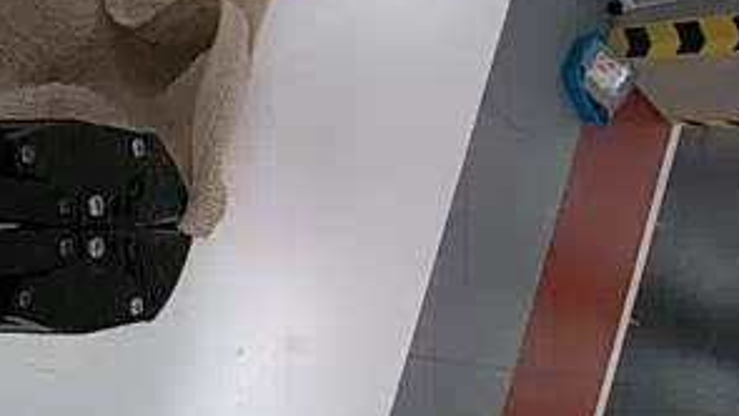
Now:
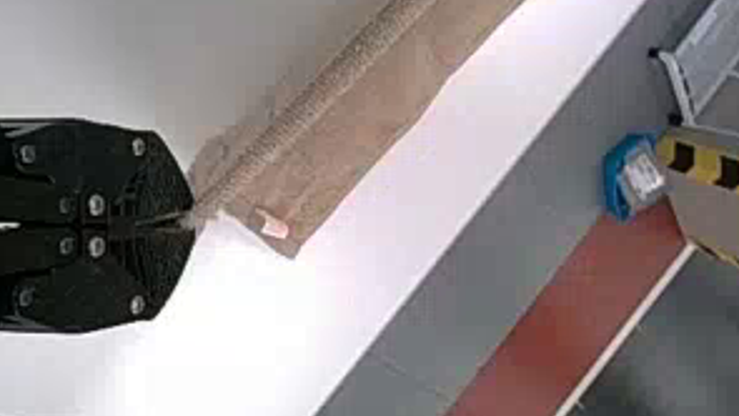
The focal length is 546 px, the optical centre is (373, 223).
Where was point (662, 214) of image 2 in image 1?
[638, 105]
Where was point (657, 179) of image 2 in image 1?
[622, 71]
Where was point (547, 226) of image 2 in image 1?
[535, 160]
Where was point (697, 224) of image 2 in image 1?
[676, 102]
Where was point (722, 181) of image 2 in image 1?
[685, 48]
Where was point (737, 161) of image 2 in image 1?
[692, 22]
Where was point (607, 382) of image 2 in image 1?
[649, 291]
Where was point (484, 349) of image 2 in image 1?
[523, 305]
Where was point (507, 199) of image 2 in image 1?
[485, 147]
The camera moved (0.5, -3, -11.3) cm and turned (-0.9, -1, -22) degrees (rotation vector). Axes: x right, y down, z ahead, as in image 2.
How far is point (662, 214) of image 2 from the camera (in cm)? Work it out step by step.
Same point in image 1: (638, 105)
Lens distortion: small
Without the rotation = (638, 105) rotated by (0.9, 1, 22) degrees = (677, 206)
Parallax in x = 677 − 662 = 15 px
Pixels from centre = 677 − 373 = 304 px
Depth = (focal length × move right − pixels from centre × move ahead) ÷ parallax = (546 × 0.5 − 304 × (-11.3)) ÷ 15 = (273 − (-3435.2)) ÷ 15 = 3708.2 ÷ 15 = 247.2 cm
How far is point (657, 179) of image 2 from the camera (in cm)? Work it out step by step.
Same point in image 1: (622, 71)
Lens distortion: small
Without the rotation = (622, 71) rotated by (0.9, 1, 22) degrees = (675, 168)
Parallax in x = 675 − 657 = 18 px
Pixels from centre = 675 − 373 = 302 px
Depth = (focal length × move right − pixels from centre × move ahead) ÷ parallax = (546 × 0.5 − 302 × (-11.3)) ÷ 18 = (273 − (-3412.6)) ÷ 18 = 3685.6 ÷ 18 = 204.8 cm
